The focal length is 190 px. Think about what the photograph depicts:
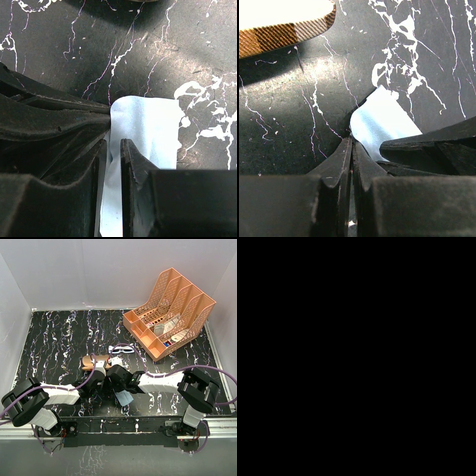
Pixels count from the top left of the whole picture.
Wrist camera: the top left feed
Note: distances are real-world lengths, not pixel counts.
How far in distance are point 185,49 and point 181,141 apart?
0.070 metres

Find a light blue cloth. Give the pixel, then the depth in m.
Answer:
(149, 129), 0.152 m

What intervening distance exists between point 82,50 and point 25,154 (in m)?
0.091

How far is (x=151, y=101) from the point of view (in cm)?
14.6

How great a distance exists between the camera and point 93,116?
0.126 metres

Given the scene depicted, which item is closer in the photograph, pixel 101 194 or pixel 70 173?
pixel 70 173

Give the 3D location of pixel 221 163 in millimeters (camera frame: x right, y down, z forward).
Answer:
(83, 36, 152)

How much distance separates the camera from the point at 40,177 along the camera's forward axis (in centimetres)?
10.4

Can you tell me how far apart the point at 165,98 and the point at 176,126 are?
0.024 meters

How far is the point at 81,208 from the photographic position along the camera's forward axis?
6.1 centimetres

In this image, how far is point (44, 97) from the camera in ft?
0.325

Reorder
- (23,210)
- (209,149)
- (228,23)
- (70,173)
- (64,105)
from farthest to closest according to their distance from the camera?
(209,149) > (228,23) > (64,105) > (70,173) > (23,210)

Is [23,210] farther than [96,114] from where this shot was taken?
No

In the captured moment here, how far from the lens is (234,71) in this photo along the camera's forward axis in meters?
0.136

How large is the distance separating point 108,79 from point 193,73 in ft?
0.210

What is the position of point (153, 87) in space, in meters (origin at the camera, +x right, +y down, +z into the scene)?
(0.027, -0.024, 0.148)

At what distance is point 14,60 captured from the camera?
162 mm

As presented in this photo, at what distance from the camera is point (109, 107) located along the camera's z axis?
15.5 centimetres
